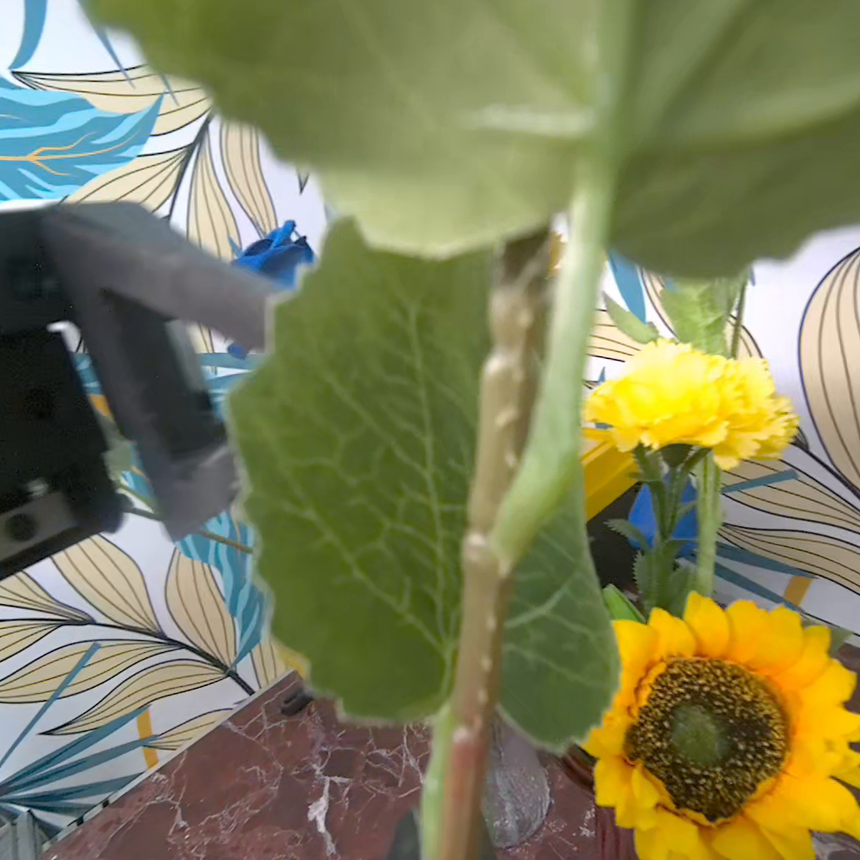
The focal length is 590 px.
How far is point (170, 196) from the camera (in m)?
0.692
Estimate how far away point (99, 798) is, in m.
0.762
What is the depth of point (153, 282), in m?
0.104
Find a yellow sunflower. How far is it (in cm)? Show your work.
Location: (725, 736)
Opposite edges: (597, 799), (853, 689)
Span in the image = sqrt((853 - 597)^2 + (799 - 689)^2) = 279 px
Physical span ≈ 9.5 cm
Depth = focal length * physical span / span in the image = 590 * 9.5 / 279 = 20.1 cm
